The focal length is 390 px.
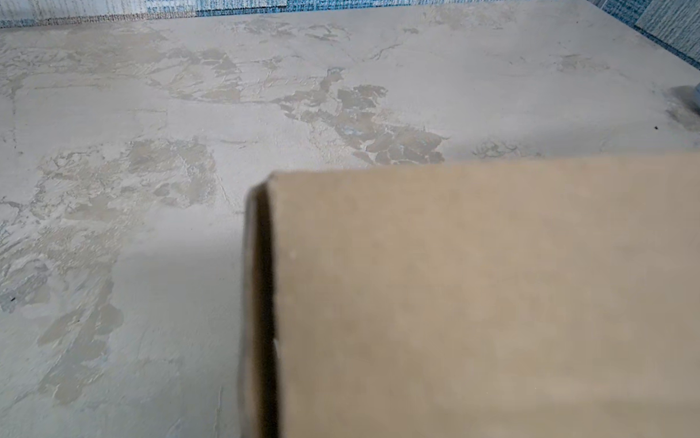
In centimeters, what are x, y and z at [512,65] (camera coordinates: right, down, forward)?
(19.9, -18.4, 54.2)

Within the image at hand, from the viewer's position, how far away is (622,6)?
2.486 ft

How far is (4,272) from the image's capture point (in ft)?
0.720

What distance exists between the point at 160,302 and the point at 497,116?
0.390 meters

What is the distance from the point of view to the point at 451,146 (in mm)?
409

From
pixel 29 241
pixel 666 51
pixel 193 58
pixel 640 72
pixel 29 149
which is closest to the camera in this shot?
pixel 29 241

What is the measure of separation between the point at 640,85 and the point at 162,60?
1.941 ft

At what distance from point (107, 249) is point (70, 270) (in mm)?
27

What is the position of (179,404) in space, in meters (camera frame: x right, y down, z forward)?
(-0.097, 0.098, 0.205)

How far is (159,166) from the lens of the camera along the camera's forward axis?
1.004 feet

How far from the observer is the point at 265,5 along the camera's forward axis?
1.763ft

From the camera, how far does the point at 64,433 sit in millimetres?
181

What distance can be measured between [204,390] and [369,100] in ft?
1.049

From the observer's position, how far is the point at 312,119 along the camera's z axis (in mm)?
388

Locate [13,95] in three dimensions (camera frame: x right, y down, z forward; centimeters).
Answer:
(-32.4, -11.2, 31.7)

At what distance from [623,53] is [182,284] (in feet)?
2.198

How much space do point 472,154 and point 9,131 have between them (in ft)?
1.412

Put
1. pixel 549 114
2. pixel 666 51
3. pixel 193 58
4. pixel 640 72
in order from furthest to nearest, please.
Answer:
1. pixel 666 51
2. pixel 640 72
3. pixel 549 114
4. pixel 193 58

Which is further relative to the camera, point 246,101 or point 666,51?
point 666,51

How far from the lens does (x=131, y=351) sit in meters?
0.215

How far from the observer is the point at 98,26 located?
41.3 centimetres

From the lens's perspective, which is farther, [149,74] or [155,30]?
[155,30]

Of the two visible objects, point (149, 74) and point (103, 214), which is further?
point (149, 74)
